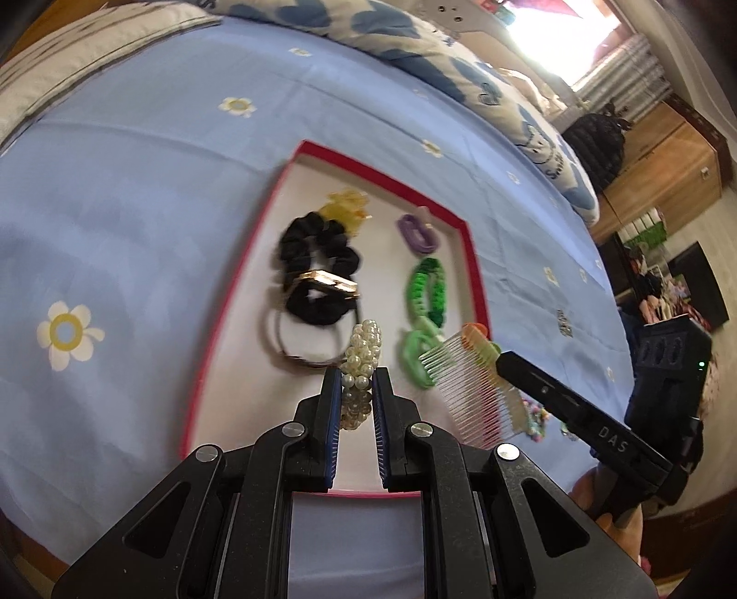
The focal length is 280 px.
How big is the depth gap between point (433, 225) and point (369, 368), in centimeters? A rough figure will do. 20 cm more distance.
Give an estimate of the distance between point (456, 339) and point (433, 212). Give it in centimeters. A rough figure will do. Roughly 18 cm in a straight line.
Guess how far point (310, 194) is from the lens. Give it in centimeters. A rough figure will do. That's 25 cm.
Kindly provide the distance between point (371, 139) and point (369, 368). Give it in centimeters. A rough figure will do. Straight line: 34 cm.
